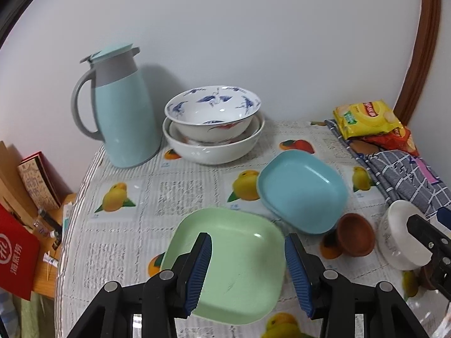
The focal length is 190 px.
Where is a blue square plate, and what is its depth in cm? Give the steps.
Pixel: (301, 189)
Endpoints: (266, 166), (341, 215)
Size in the image = sqrt((341 - 266)**2 + (215 - 166)**2) = 90 px
Real size ~ 14.4 cm
Distance = focal length * real size / size in the image = 190 * 14.4 / 90 = 30.4 cm
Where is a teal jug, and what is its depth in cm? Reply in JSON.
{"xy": [129, 132], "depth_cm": 29.6}
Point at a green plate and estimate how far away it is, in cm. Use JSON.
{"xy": [243, 281], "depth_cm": 22.1}
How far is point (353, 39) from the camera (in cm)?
34.3
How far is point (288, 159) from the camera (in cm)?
33.9
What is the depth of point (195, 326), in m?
0.183
